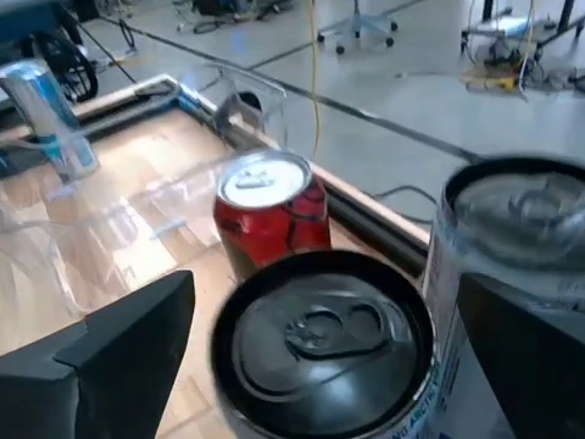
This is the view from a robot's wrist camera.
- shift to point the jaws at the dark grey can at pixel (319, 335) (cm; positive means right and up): -0.3, -0.4
